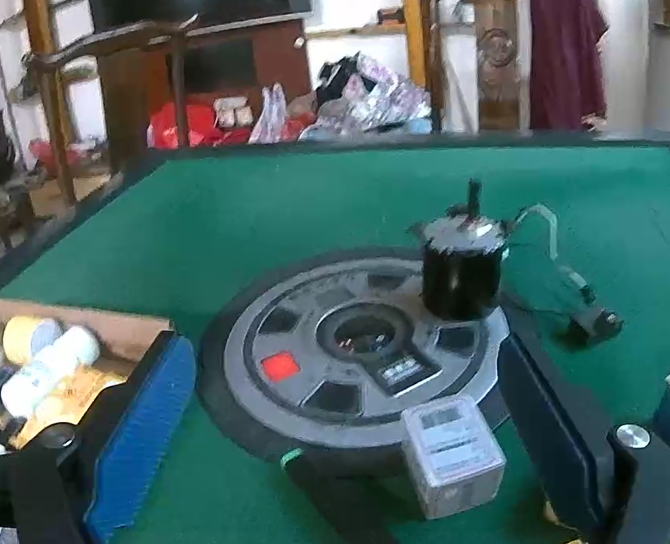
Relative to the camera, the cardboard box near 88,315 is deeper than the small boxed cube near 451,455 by 4.5 inches.
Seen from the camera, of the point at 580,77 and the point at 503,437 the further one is the point at 580,77.
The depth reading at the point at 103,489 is 2.7 inches.
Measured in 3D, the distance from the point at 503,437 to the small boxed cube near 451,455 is 2.2 inches.
